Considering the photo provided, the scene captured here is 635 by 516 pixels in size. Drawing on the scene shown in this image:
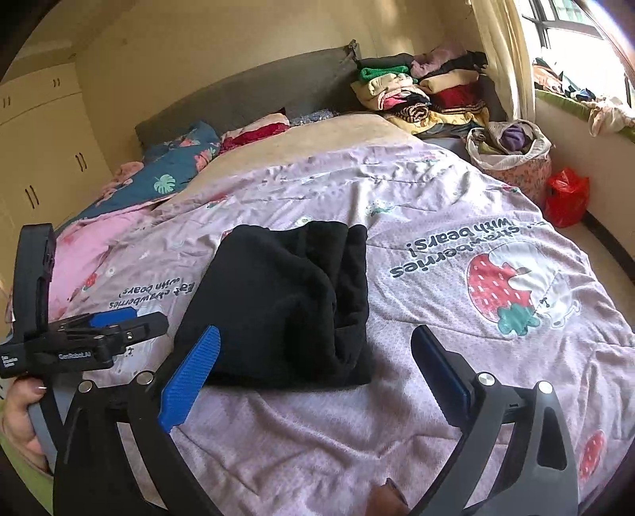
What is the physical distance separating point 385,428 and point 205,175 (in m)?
1.259

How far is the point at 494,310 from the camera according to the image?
0.653 ft

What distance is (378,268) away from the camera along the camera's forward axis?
29.3 cm

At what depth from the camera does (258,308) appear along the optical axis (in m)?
0.217

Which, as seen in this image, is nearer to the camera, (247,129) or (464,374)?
(464,374)

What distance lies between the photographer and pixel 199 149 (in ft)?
3.939

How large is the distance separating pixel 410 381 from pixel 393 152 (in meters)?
0.593

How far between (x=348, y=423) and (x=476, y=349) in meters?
0.132

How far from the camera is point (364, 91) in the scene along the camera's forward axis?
1.364m

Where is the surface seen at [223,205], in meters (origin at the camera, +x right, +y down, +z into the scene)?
(-0.244, -0.144, 0.602)

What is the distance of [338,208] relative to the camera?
434mm

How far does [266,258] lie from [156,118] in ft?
7.714

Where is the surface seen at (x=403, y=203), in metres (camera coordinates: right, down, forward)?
(0.153, -0.099, 0.398)

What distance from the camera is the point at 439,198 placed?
1.235 feet

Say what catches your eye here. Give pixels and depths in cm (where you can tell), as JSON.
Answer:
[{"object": "fabric basket", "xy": [511, 154], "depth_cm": 85.7}, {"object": "red bag", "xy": [566, 196]}]

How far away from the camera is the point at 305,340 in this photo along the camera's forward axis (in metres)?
0.178

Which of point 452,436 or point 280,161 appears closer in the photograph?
point 452,436

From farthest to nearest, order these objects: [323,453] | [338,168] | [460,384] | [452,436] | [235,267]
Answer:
[338,168] → [235,267] → [323,453] → [452,436] → [460,384]
